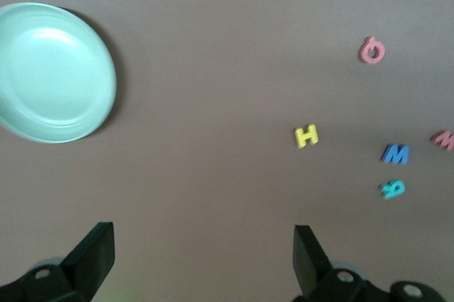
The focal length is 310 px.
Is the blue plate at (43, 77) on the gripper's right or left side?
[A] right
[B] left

B

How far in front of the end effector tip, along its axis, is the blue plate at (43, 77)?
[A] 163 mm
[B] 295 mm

B

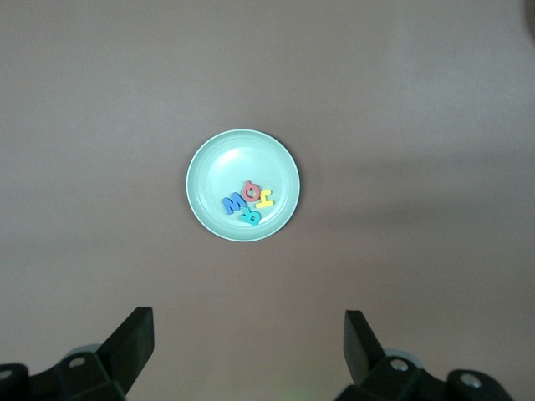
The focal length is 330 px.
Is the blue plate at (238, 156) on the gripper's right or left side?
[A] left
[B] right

A

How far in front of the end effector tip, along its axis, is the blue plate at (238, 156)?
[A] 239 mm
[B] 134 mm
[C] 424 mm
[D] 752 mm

C

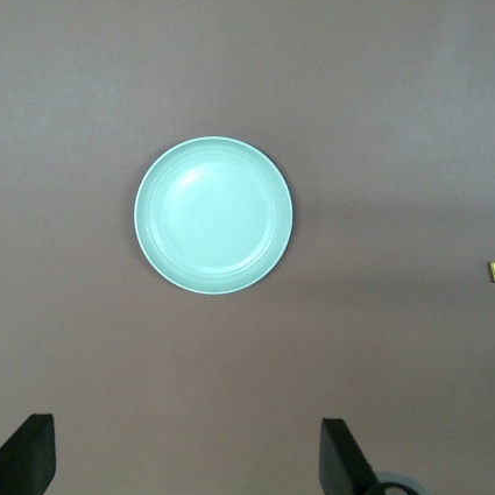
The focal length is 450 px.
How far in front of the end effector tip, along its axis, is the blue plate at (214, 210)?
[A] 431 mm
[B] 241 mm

A

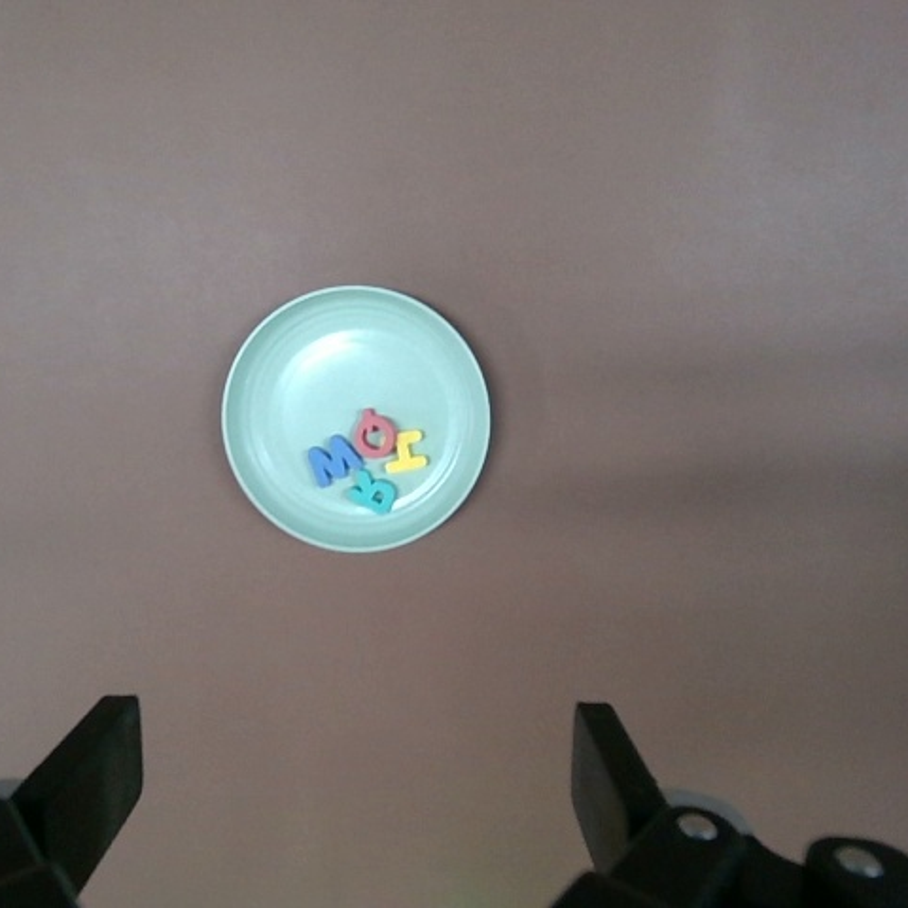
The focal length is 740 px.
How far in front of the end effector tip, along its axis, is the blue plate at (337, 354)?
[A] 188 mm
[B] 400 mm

B

